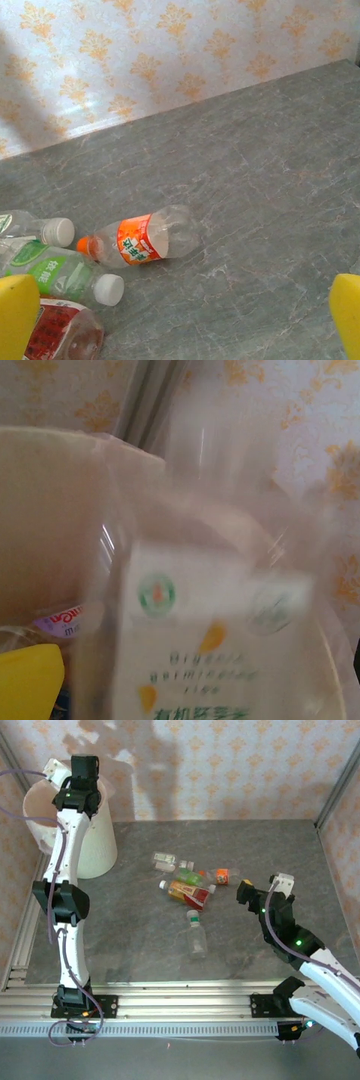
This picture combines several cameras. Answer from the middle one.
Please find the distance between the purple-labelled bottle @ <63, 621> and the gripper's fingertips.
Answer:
0.207 meters.
